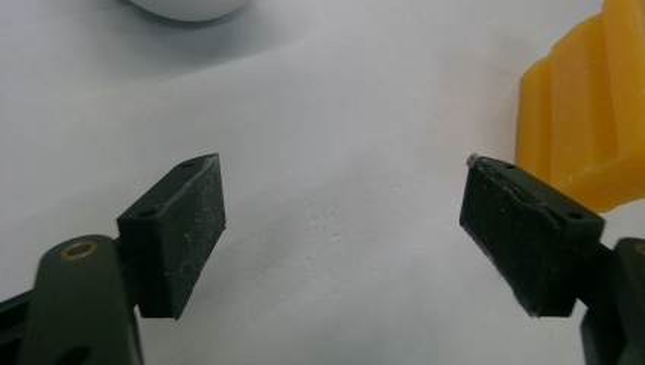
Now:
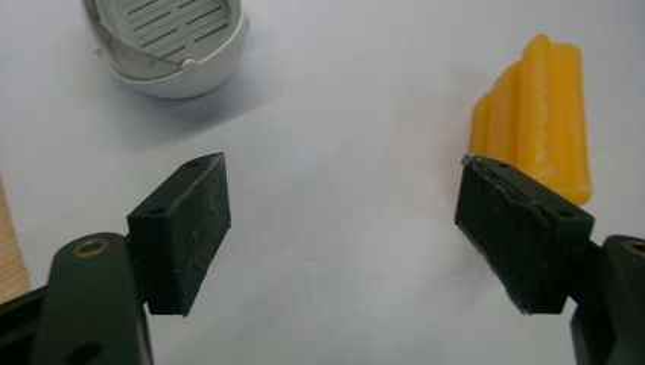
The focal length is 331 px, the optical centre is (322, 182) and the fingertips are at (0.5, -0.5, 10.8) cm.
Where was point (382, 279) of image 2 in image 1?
[425, 264]
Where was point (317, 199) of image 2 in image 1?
[345, 162]
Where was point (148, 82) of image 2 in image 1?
out of view
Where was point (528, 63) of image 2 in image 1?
[614, 16]
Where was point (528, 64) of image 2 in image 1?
[615, 17]
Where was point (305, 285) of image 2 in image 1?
[329, 266]
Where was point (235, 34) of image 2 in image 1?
out of view
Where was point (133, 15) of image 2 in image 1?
out of view
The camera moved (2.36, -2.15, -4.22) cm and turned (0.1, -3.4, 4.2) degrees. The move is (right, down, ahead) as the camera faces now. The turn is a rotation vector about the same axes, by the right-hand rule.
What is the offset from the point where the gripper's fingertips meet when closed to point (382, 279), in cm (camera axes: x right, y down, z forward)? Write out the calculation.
Same point in image 1: (425, 264)
Lens distortion: small
With the camera's turn undone = (425, 264) rotated by (-0.1, 3.4, -4.2) degrees = (453, 258)
Disparity in x = 453 - 382 = 71 px
Pixels from centre = 453 - 322 = 131 px
Depth = (focal length * move right - pixels from centre * move ahead) / disparity = (331 * 2.36 - 131 * (-4.22)) / 71 = (781.16 - (-552.82)) / 71 = 1333.98 / 71 = 18.8 cm
Right of the camera = (x - centre x) * depth / focal length = (382 - 322) * 18.8 / 331 = 3.4 cm
Down from the camera = (y - centre y) * depth / focal length = (279 - 182) * 18.8 / 331 = 5.5 cm
Offset = (right, down, depth) - fingertips = (3.4, 5.5, 18.8) - (0.5, -0.5, 10.8) = (2.9, 6.0, 8.0) cm
Between the fingers? no
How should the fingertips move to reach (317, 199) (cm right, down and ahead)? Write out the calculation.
Same point in image 1: (345, 162)
Lens distortion: small
With the camera's turn undone = (345, 162) rotated by (-0.1, 3.4, -4.2) degrees = (363, 160)
Disparity in x = 363 - 317 = 46 px
Pixels from centre = 363 - 322 = 41 px
Depth = (focal length * move right - pixels from centre * move ahead) / disparity = (331 * 2.36 - 41 * (-4.22)) / 46 = (781.16 - (-173.02)) / 46 = 954.18 / 46 = 20.7 cm
Right of the camera = (x - centre x) * depth / focal length = (317 - 322) * 20.7 / 331 = -0.3 cm
Down from the camera = (y - centre y) * depth / focal length = (199 - 182) * 20.7 / 331 = 1.1 cm
Offset = (right, down, depth) - fingertips = (-0.3, 1.1, 20.7) - (0.5, -0.5, 10.8) = (-0.8, 1.6, 9.9) cm
Between the fingers? no
